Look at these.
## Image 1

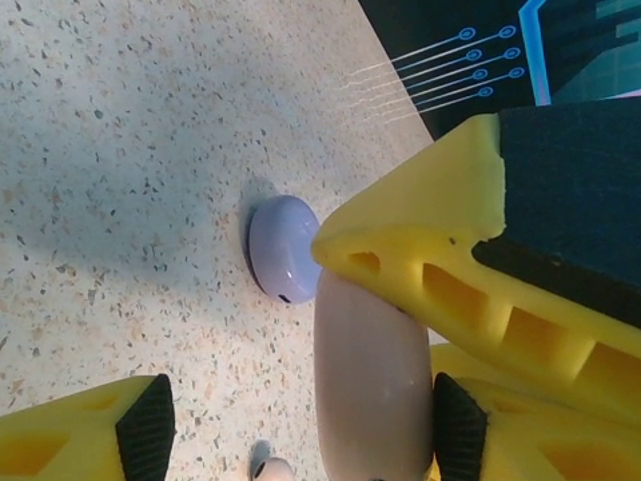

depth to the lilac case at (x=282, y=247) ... 21.7 centimetres.
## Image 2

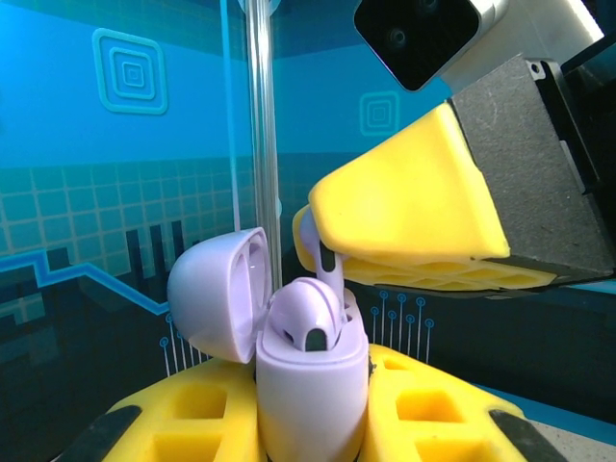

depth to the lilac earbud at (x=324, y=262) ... 8.2 centimetres.
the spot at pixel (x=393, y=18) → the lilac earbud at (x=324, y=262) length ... 10.7 centimetres.
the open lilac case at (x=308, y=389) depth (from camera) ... 5.6 centimetres.
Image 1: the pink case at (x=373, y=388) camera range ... 8.5 centimetres.
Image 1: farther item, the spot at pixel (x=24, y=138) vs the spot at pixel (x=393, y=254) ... The spot at pixel (x=24, y=138).
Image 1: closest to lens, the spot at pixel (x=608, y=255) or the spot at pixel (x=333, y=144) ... The spot at pixel (x=608, y=255).
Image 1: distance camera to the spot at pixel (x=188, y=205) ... 19.3 centimetres.
